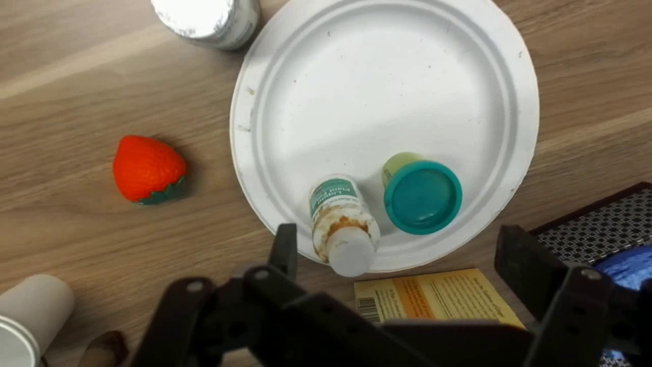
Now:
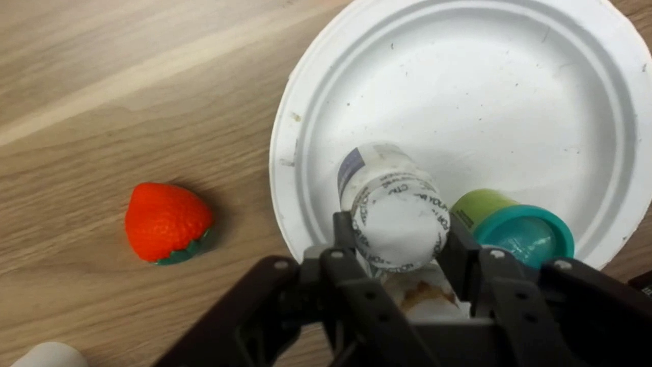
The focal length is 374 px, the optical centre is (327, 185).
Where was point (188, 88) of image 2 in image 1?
[168, 58]
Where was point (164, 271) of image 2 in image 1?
[144, 214]
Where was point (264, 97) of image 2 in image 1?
[233, 70]
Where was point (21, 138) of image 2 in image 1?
[21, 93]
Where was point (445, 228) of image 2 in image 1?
moved
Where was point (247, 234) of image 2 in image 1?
[216, 185]
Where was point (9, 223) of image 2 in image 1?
[7, 167]
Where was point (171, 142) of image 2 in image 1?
[153, 104]
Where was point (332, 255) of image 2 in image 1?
on the gripper
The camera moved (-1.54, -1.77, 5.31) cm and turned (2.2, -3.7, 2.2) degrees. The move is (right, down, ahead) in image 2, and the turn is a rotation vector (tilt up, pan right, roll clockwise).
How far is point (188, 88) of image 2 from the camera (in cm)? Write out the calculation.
In image 1: (168, 58)
Lens distortion: small
Corrected for the turn = (168, 58) rotated by (-2.2, 3.7, -2.2) degrees = (193, 82)
Shift in y = 82 - 88 = -6 px, too small to triangulate
Depth ~ 21.7 cm
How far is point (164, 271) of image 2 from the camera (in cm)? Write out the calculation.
In image 1: (144, 214)
Lens distortion: small
Corrected for the turn = (144, 214) rotated by (-2.2, 3.7, -2.2) degrees = (174, 234)
Shift in y = 234 - 271 = -37 px
Pixels from centre = 234 - 185 = 49 px
Depth = (focal length * move down - pixels from centre * move ahead) / shift = (374 * (-1.77) - 49 * 5.31) / (-37) = (-661.98 - 260.19) / (-37) = -922.17 / (-37) = 24.9 cm
